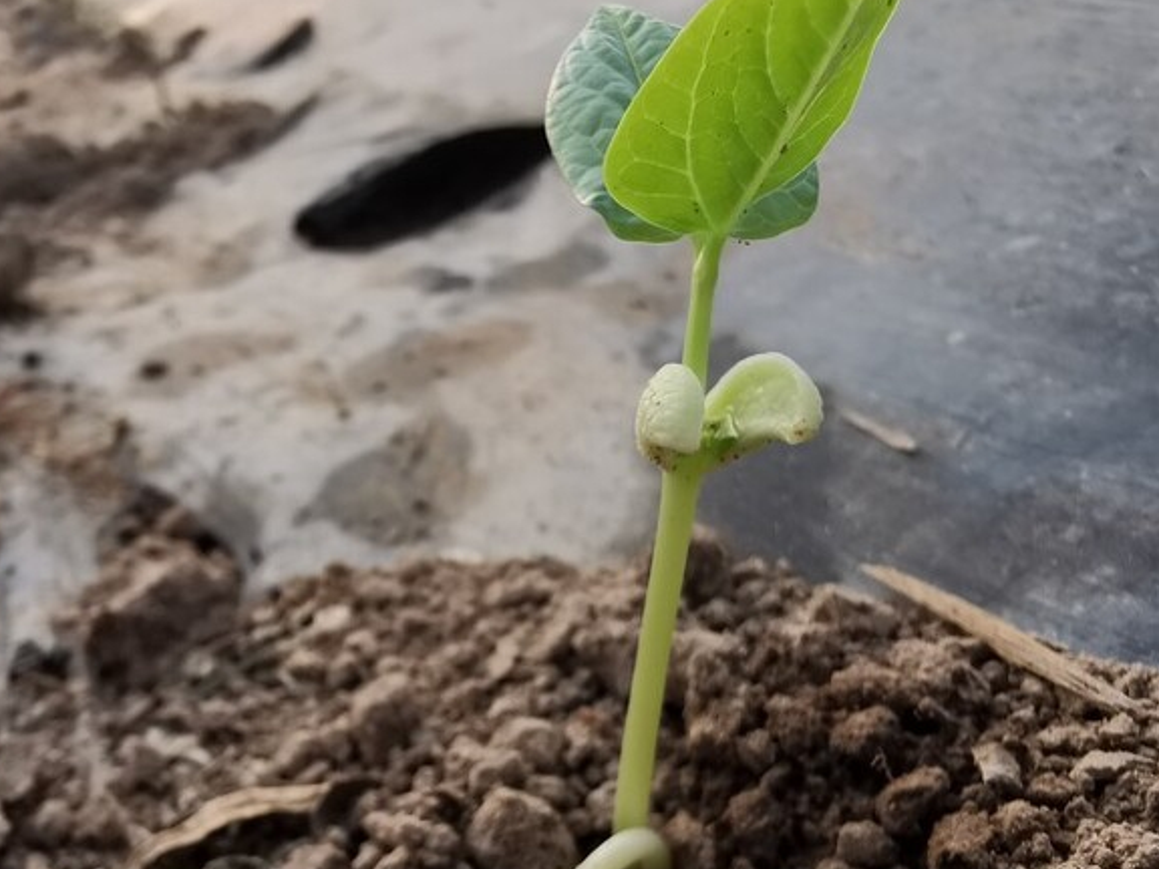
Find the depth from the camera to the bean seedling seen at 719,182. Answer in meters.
The camera is 0.174 meters from the bean seedling seen at 719,182.
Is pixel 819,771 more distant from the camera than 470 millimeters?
no
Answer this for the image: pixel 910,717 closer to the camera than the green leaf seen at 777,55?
no
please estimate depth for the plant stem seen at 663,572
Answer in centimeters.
Roughly 18.9 centimeters.
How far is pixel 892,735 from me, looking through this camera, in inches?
Roughly 7.7 inches.
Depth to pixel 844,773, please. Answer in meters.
0.198 meters from the camera.
